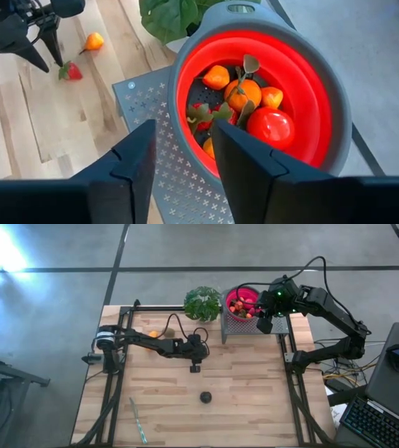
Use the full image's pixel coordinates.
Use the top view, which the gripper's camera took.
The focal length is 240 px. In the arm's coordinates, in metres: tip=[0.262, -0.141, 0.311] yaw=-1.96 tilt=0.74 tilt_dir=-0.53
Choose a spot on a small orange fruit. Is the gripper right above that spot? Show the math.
Small orange fruit: pixel (93, 40)
Spot straight below the gripper: (149, 170)
Gap right in the image ≈ -0.112 m
Gap up in the image ≈ 0.226 m
Image right, in the arm's axes = (cos(yaw), sin(yaw)) = (cos(-1.96), sin(-1.96)) = (-0.379, -0.925)
Image up, in the arm's axes = (-sin(yaw), cos(yaw)) = (0.925, -0.379)
Move = gap right · image right + gap up · image up = -0.112 · (-0.379, -0.925) + 0.226 · (0.925, -0.379) = (0.251, 0.018) m
Target = tip + move = (0.262, -0.141) + (0.251, 0.018) = (0.513, -0.123) m
Distance to move = √(0.251² + 0.018²) = 0.252 m
Lined up (within 0.02 m)? 0.252 ≥ 0.02, so no
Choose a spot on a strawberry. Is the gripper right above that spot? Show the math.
Strawberry: pixel (71, 71)
Spot straight below the gripper: (149, 170)
Gap right in the image ≈ -0.146 m
Gap up in the image ≈ 0.167 m
Image right, in the arm's axes = (cos(yaw), sin(yaw)) = (cos(-1.96), sin(-1.96)) = (-0.379, -0.925)
Image up, in the arm's axes = (-sin(yaw), cos(yaw)) = (0.925, -0.379)
Move = gap right · image right + gap up · image up = -0.146 · (-0.379, -0.925) + 0.167 · (0.925, -0.379) = (0.210, 0.072) m
Target = tip + move = (0.262, -0.141) + (0.210, 0.072) = (0.472, -0.069) m
Distance to move = √(0.210² + 0.072²) = 0.222 m
Lined up (within 0.02 m)? 0.222 ≥ 0.02, so no
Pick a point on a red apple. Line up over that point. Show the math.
Red apple: pixel (272, 125)
Spot straight below the gripper: (149, 170)
Gap right in the image ≈ 0.131 m
Gap up in the image ≈ 0.041 m
Image right, in the arm's axes = (cos(yaw), sin(yaw)) = (cos(-1.96), sin(-1.96)) = (-0.379, -0.925)
Image up, in the arm's axes = (-sin(yaw), cos(yaw)) = (0.925, -0.379)
Move = gap right · image right + gap up · image up = 0.131 · (-0.379, -0.925) + 0.041 · (0.925, -0.379) = (-0.012, -0.137) m
Target = tip + move = (0.262, -0.141) + (-0.012, -0.137) = (0.250, -0.278) m
Distance to move = √((-0.012)² + (-0.137)²) = 0.138 m
Lined up to begin with (within 0.02 m)? 0.138 ≥ 0.02, so no
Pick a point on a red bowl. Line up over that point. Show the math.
Red bowl: pixel (314, 77)
Spot straight below the gripper: (149, 170)
Gap right in the image ≈ 0.183 m
Gap up in the image ≈ 0.096 m
Image right, in the arm's axes = (cos(yaw), sin(yaw)) = (cos(-1.96), sin(-1.96)) = (-0.379, -0.925)
Image up, in the arm's axes = (-sin(yaw), cos(yaw)) = (0.925, -0.379)
Move = gap right · image right + gap up · image up = 0.183 · (-0.379, -0.925) + 0.096 · (0.925, -0.379) = (0.019, -0.206) m
Target = tip + move = (0.262, -0.141) + (0.019, -0.206) = (0.281, -0.347) m
Distance to move = √(0.019² + (-0.206)²) = 0.207 m
Lined up to begin with (within 0.02 m)? 0.207 ≥ 0.02, so no
